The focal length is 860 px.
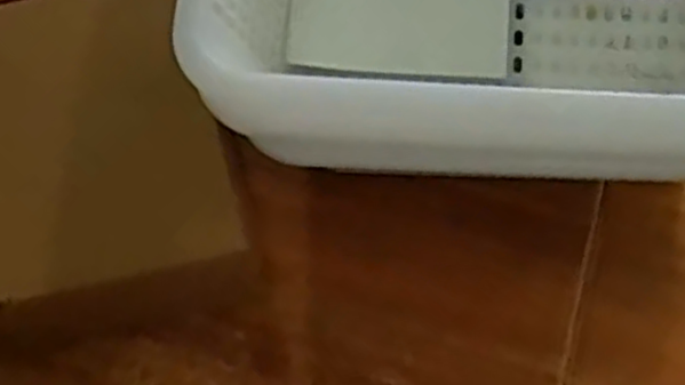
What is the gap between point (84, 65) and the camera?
1.774ft

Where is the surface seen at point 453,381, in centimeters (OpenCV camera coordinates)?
(7.3, 12.3, 56.3)

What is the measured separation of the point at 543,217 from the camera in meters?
0.614

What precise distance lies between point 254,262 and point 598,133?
0.268 meters

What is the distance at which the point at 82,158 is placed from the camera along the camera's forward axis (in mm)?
530

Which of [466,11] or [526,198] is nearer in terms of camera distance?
[466,11]

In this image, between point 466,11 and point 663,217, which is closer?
point 466,11

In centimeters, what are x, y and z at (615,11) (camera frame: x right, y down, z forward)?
(16.1, -10.7, 50.7)

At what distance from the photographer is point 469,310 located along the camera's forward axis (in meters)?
0.580

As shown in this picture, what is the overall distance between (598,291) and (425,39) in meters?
0.217

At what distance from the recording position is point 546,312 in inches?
22.93

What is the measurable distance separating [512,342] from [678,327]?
11.3 centimetres

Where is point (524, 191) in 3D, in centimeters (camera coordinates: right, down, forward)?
(13.2, -0.1, 62.4)

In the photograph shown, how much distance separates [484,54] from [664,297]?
0.222 metres

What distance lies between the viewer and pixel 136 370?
581 millimetres

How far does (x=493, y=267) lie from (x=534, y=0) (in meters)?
0.186

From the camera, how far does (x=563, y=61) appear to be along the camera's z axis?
503 millimetres

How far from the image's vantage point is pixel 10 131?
1.743ft

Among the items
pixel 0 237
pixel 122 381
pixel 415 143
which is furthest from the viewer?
pixel 122 381

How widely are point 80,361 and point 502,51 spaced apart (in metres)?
0.339

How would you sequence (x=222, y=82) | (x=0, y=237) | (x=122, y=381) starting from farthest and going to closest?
(x=122, y=381), (x=0, y=237), (x=222, y=82)

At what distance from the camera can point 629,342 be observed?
575mm
